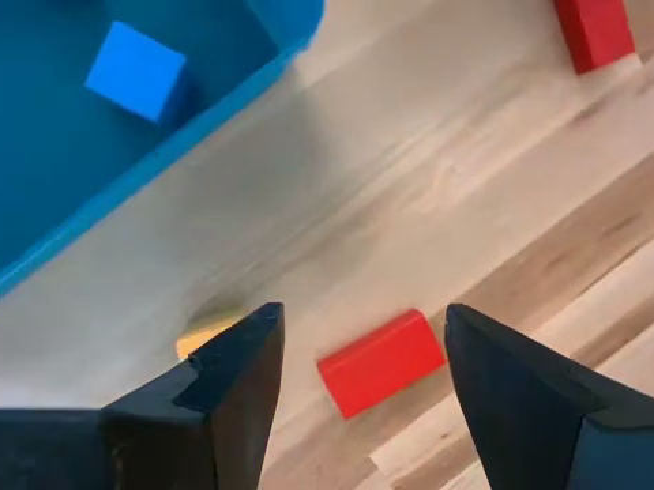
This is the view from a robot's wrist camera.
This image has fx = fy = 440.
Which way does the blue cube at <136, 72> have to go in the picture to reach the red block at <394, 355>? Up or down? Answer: Down.
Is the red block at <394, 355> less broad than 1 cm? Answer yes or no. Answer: No.
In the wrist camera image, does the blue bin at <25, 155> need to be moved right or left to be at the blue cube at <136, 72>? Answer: Right.
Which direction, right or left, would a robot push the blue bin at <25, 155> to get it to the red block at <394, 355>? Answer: Right.
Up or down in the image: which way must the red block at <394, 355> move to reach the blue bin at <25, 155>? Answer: Up.
